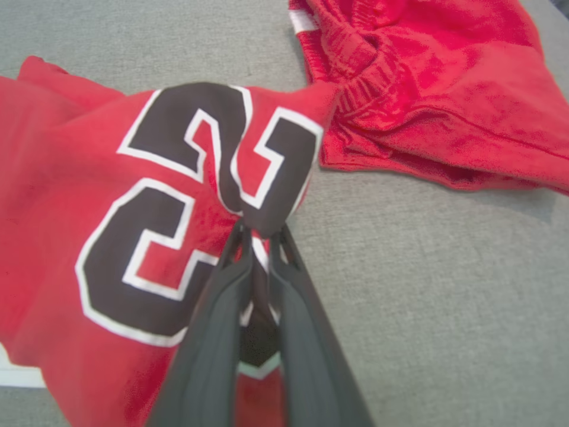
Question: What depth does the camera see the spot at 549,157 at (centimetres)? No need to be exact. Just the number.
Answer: 14

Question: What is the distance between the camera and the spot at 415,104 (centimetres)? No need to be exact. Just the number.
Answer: 15

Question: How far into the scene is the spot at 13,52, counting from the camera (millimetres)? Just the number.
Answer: 194

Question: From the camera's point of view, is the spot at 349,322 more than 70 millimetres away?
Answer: Yes.

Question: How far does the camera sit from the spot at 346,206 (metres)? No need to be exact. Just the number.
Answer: 0.16

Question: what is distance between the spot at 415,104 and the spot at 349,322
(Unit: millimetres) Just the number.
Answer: 111

